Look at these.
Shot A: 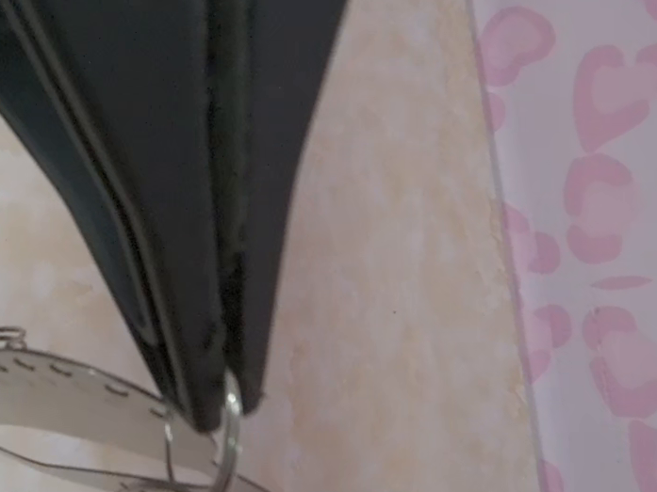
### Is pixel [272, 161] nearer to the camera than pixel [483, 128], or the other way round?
Pixel [272, 161] is nearer the lens.

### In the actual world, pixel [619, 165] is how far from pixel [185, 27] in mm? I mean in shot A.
Around 541 mm, point to point.

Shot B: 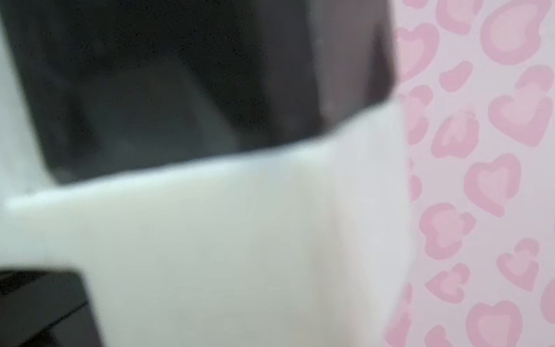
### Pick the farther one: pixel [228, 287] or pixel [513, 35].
It's pixel [513, 35].

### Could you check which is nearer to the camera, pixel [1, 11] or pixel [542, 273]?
Pixel [1, 11] is closer to the camera.

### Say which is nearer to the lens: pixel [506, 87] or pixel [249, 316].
Looks like pixel [249, 316].

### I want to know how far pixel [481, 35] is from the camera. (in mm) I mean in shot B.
615 mm.

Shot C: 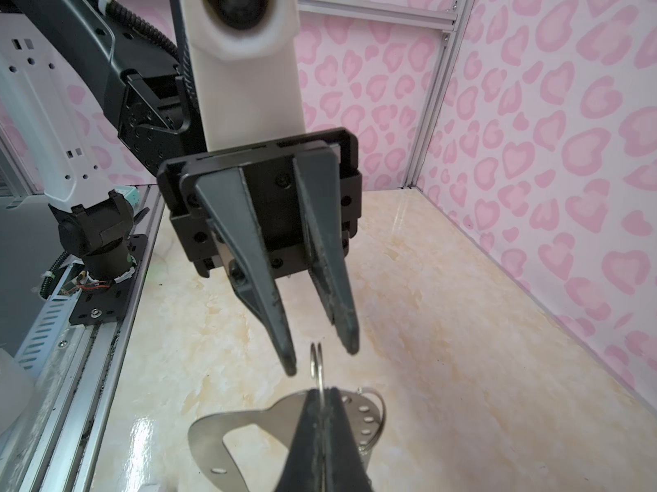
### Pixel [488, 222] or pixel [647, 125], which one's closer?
It's pixel [647, 125].

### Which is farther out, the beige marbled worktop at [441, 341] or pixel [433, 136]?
Pixel [433, 136] lies farther out.

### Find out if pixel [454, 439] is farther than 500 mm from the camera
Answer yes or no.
No.

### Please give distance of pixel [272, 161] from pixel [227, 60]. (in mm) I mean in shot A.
Just about 11 mm.

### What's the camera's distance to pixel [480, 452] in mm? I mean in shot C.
Estimated at 337 mm.

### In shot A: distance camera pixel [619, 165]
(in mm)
It's about 554 mm away.

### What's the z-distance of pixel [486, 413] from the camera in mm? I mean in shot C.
Estimated at 373 mm.

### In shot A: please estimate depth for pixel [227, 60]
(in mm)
It's about 63 mm away.

